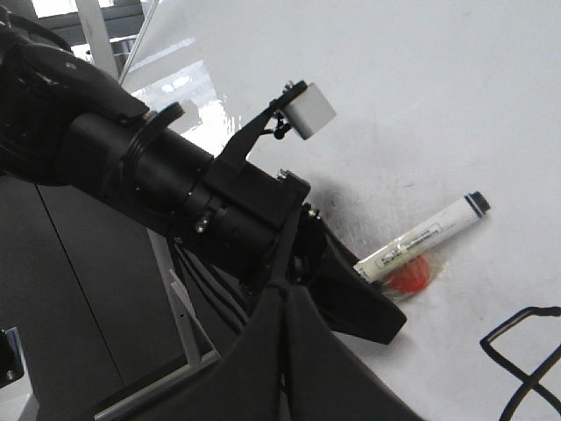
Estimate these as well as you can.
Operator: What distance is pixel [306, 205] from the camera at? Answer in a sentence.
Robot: Its depth is about 28.8 centimetres.
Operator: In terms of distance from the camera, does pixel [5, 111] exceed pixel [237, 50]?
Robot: no
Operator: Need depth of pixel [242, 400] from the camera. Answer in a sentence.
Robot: It's 6.7 centimetres away.
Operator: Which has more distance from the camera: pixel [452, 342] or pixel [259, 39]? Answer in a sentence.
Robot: My answer is pixel [259, 39].
